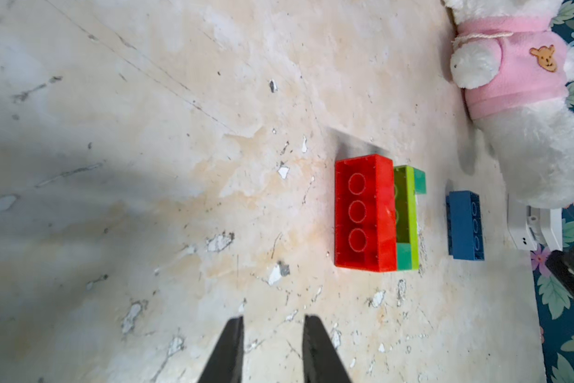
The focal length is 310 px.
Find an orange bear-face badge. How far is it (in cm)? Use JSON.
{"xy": [542, 53], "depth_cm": 36.3}
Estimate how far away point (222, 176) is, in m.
0.151
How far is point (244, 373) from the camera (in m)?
0.145
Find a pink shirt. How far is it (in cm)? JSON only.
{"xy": [530, 80], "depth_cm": 35.9}
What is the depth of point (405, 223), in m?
0.209
